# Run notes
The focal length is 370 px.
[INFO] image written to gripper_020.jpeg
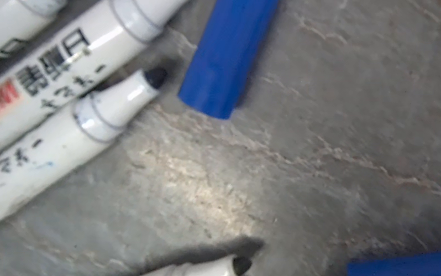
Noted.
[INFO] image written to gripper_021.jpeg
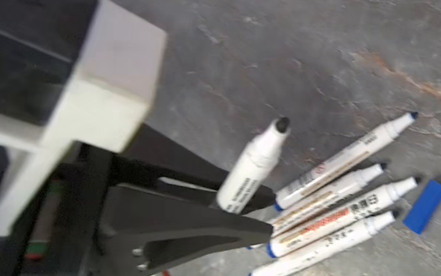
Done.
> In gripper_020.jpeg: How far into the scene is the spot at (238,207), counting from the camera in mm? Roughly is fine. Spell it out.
One hundred twelve millimetres
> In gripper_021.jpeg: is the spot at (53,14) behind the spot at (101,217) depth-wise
No
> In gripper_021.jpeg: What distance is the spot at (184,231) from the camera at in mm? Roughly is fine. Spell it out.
One hundred seventy-seven millimetres
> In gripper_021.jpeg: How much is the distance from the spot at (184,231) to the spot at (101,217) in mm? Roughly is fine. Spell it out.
Thirty-three millimetres
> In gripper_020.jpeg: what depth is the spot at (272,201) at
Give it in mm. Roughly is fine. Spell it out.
One hundred eight millimetres
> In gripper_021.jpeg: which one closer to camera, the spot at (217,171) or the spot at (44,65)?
The spot at (44,65)
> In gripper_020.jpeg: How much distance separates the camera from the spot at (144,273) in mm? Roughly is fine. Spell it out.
One hundred twenty-six millimetres
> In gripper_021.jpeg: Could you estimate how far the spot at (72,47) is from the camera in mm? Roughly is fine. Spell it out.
One hundred twelve millimetres
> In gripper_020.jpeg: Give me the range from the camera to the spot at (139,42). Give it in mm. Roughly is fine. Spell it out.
One hundred two millimetres
